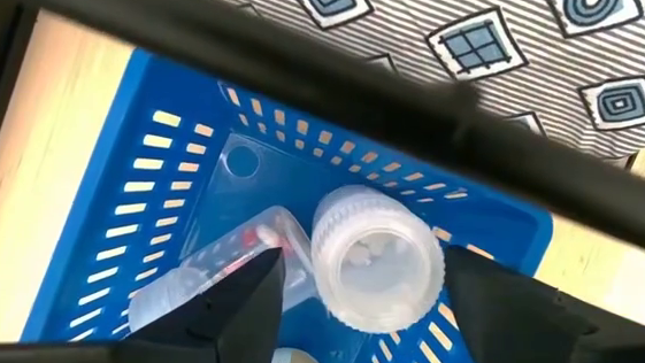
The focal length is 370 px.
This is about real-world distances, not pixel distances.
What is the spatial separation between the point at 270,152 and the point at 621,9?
109mm

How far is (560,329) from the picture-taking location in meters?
0.059

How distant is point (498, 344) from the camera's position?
0.076 meters

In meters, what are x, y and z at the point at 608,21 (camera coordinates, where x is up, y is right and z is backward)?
(0.037, 0.066, -0.085)

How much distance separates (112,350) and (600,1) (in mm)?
111

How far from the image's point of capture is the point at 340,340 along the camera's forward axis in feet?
0.489

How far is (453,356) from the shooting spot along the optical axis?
0.340ft

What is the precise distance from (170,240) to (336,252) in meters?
0.072

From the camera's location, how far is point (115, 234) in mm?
108

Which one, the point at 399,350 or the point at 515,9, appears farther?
the point at 399,350

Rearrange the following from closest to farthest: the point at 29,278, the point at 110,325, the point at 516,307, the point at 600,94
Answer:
the point at 516,307, the point at 600,94, the point at 110,325, the point at 29,278

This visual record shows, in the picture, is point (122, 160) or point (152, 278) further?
point (152, 278)

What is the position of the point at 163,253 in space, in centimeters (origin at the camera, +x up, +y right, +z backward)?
(-2.6, -5.8, -13.7)

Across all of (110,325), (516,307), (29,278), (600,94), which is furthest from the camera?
(29,278)

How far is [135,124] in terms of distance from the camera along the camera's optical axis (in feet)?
0.307

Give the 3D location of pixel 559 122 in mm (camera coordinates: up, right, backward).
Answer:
(16, 66, -102)

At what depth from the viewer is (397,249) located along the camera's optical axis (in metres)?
0.100

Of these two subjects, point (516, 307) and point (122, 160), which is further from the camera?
point (122, 160)

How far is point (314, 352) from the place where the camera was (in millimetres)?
149

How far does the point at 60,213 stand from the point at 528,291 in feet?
0.521

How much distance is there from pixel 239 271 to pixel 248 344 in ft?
0.060

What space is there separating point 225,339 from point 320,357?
0.330 ft

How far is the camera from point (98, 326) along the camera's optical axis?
11.8 centimetres
